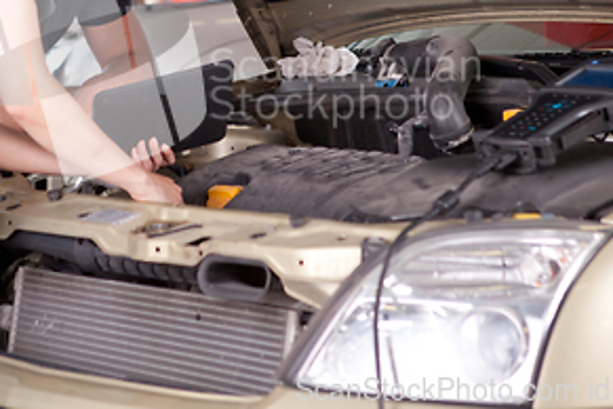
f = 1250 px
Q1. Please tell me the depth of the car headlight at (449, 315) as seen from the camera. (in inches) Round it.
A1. 62 in

